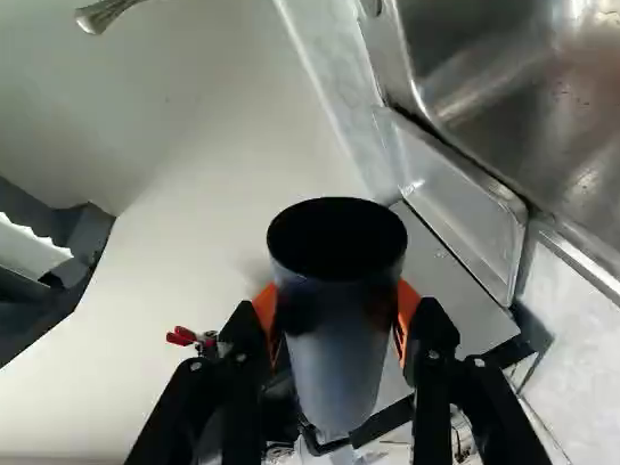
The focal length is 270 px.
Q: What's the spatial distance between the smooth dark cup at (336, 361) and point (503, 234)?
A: 11.6 inches
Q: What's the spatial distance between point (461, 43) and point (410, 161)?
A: 8.2 inches
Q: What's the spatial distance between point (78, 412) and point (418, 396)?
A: 50.9 inches
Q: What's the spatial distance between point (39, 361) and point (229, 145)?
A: 31.2 inches
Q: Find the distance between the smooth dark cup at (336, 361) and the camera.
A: 5.8 inches
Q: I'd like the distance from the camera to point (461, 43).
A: 12.6 inches
